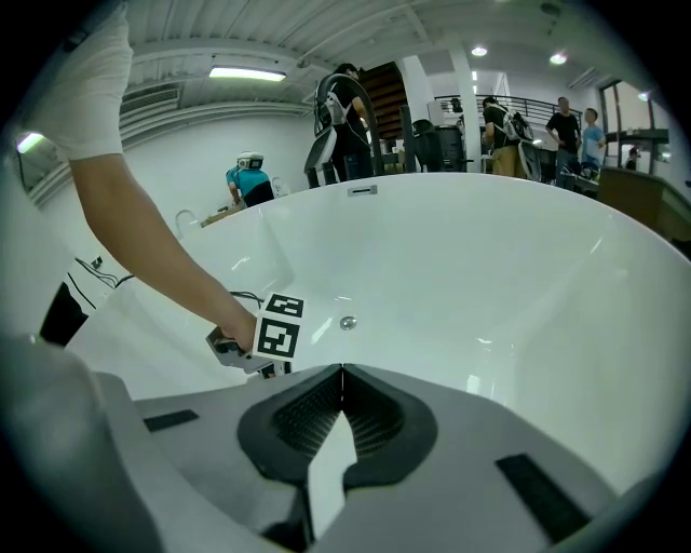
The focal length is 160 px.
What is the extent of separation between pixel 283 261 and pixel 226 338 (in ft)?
2.401

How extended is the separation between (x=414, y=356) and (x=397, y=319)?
143 mm

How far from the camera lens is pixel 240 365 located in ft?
0.742

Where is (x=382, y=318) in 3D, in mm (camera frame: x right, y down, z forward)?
(134, 133, 584)

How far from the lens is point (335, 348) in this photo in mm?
536

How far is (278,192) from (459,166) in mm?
3352

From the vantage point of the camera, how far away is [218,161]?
2.072m

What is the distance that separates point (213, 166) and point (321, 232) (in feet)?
10.426

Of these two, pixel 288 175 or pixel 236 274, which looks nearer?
pixel 236 274

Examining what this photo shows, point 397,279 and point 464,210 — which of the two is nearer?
point 464,210

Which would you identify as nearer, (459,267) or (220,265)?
(459,267)

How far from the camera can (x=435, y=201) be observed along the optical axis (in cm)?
36.2

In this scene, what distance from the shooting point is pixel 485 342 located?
0.384 m

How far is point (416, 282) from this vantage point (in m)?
0.481

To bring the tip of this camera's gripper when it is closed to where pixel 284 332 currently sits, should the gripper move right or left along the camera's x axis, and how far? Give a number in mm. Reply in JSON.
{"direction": "left", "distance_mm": 78}

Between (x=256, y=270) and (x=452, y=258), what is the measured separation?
914 mm

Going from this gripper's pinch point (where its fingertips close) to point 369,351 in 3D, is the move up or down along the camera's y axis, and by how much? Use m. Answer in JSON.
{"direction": "down", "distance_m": 0.171}

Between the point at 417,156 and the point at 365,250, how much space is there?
1785 mm

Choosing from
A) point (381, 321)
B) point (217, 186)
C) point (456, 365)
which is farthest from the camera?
point (217, 186)

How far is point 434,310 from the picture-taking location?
47.2 cm

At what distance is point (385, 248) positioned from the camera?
505 mm

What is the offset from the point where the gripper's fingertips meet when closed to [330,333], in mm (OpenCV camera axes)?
(-50, 139, 487)

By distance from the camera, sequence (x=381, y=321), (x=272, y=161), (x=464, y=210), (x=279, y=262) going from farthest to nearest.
1. (x=272, y=161)
2. (x=279, y=262)
3. (x=381, y=321)
4. (x=464, y=210)

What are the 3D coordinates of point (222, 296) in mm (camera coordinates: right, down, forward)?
(-190, 23, 217)

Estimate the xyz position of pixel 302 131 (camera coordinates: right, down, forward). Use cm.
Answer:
(-106.0, -368.5, 309.6)

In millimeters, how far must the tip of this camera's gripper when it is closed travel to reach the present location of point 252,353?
187

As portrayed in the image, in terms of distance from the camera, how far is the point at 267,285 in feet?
2.858
